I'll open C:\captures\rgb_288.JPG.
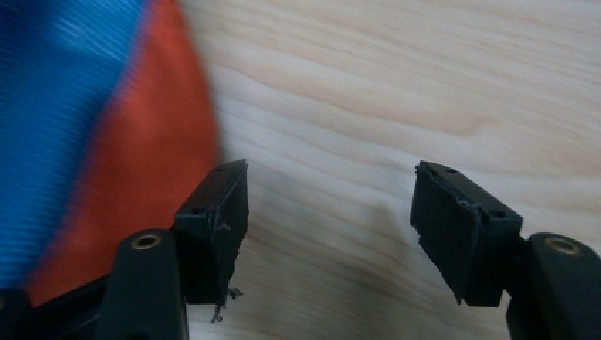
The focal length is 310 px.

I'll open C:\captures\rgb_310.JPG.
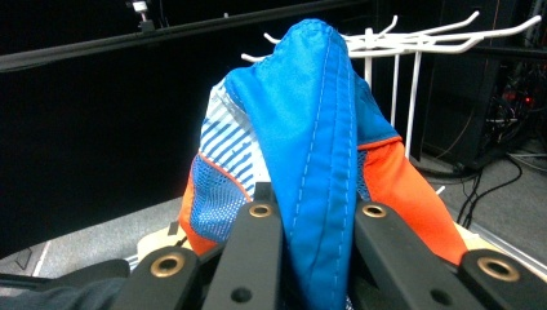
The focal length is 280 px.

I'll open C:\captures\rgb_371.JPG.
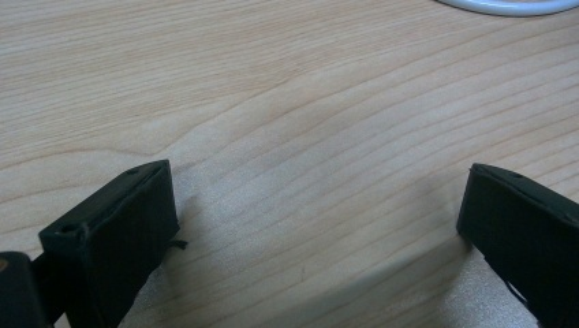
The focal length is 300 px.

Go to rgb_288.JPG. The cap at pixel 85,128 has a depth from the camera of 4.2 inches.
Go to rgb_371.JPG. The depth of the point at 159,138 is 4.8 inches.
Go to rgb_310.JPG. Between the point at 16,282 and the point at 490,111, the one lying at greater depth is the point at 490,111.
